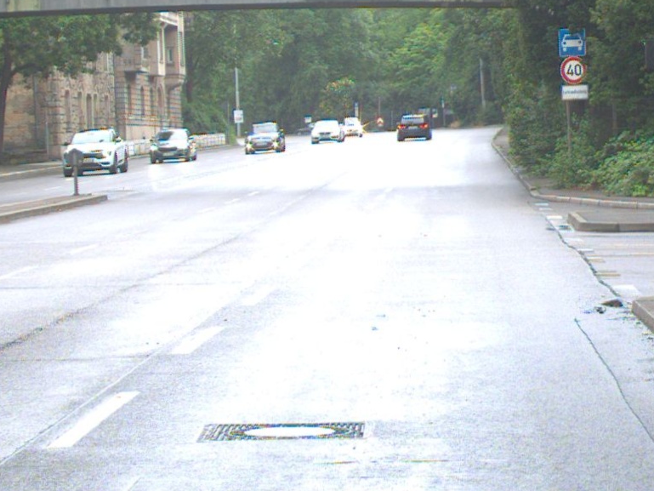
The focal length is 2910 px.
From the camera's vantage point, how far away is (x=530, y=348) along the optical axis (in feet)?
66.8

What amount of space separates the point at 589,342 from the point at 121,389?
14.4ft

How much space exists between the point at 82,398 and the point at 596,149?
46.4 meters

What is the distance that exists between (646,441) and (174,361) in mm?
6058

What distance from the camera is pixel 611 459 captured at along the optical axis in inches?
521

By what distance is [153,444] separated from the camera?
14.4 meters

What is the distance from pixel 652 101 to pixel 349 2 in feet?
52.0

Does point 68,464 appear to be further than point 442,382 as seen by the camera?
No

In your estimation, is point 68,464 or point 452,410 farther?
point 452,410

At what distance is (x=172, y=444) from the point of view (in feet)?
47.1

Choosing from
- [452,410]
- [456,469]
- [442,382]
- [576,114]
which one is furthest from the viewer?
[576,114]

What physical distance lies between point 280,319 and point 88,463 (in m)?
10.3

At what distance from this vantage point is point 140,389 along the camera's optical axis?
56.9ft

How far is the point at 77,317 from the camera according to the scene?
24.5 metres

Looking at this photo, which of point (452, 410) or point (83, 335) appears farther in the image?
point (83, 335)

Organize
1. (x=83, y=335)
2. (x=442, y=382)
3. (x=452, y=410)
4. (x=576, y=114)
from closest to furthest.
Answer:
(x=452, y=410), (x=442, y=382), (x=83, y=335), (x=576, y=114)

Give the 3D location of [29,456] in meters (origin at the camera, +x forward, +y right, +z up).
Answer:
(14.02, -1.42, -1.00)

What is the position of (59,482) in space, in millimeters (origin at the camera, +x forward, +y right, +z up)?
(12769, -1161, -1020)

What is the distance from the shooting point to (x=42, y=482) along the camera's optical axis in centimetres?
1290

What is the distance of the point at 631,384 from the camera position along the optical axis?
55.7 ft

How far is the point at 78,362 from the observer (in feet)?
64.8

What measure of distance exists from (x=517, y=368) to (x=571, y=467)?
16.8ft

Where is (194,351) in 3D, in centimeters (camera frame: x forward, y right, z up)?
(2005, -91, -72)
